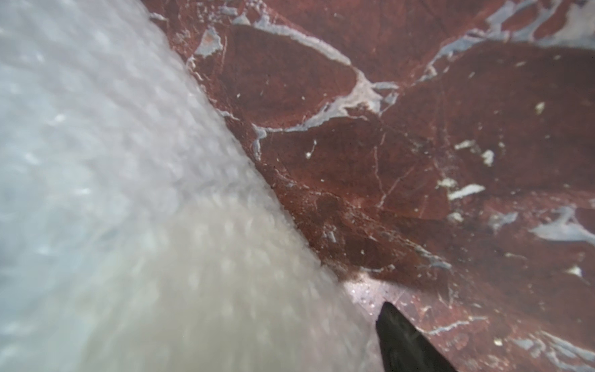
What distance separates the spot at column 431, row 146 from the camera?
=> about 9.5 cm
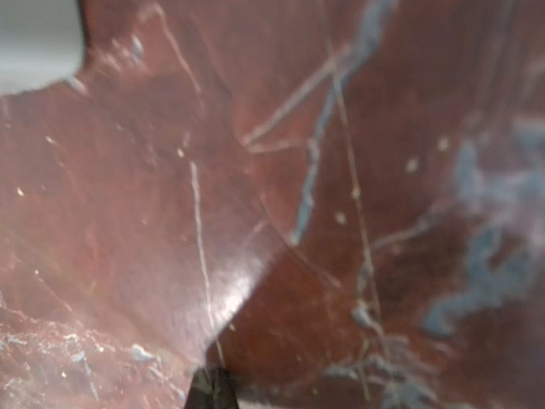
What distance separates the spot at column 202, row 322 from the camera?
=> about 8.8 cm
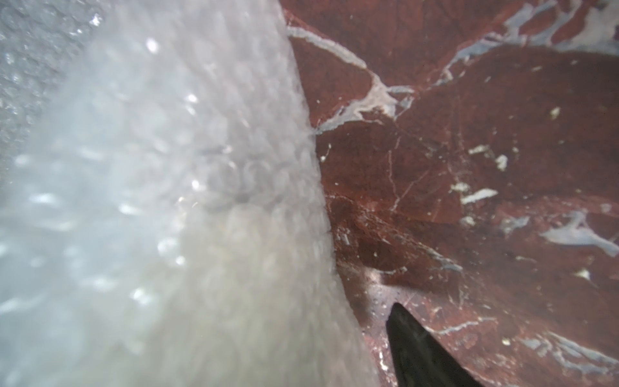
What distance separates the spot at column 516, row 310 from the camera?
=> about 9.8 cm
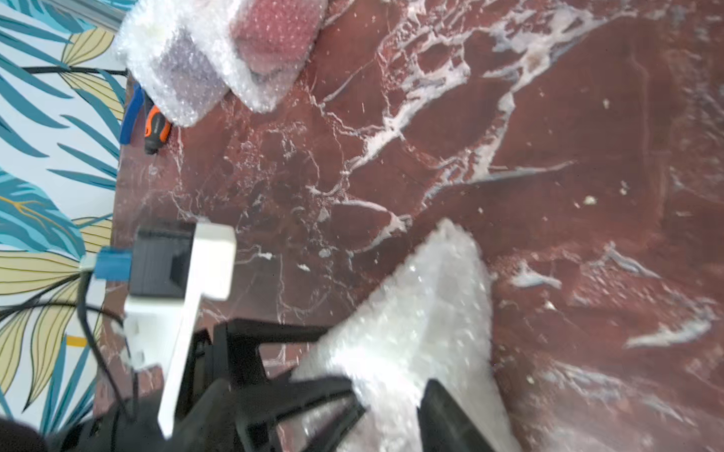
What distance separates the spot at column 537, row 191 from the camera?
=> about 21.7 cm
